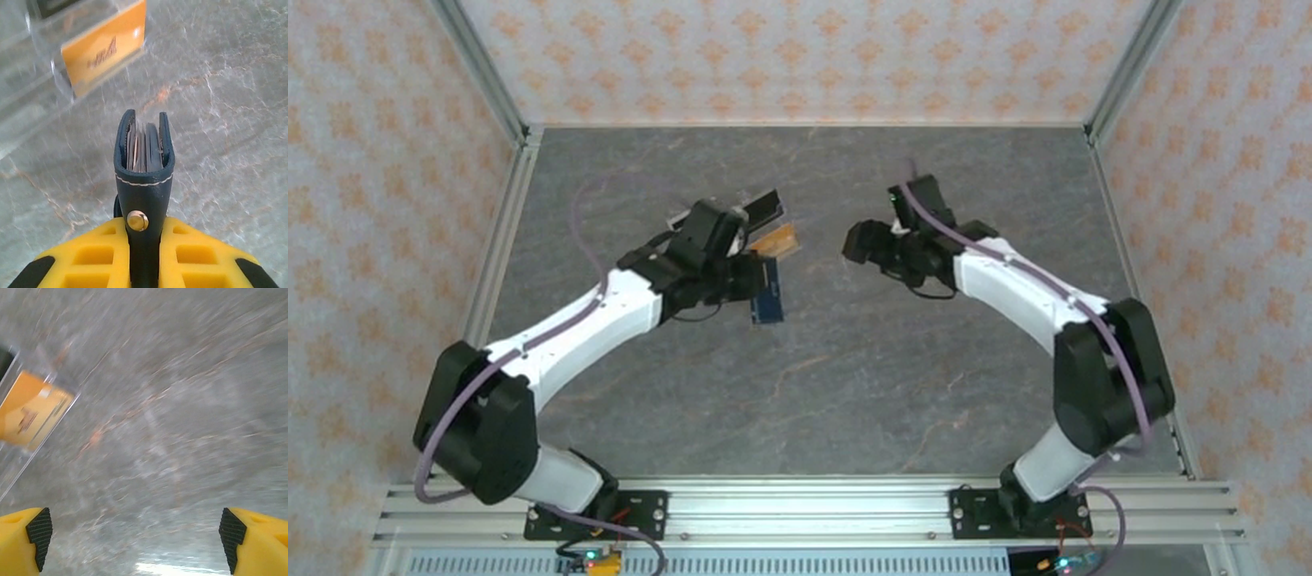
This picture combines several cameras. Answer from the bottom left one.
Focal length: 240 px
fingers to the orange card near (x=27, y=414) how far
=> ~18.9 cm
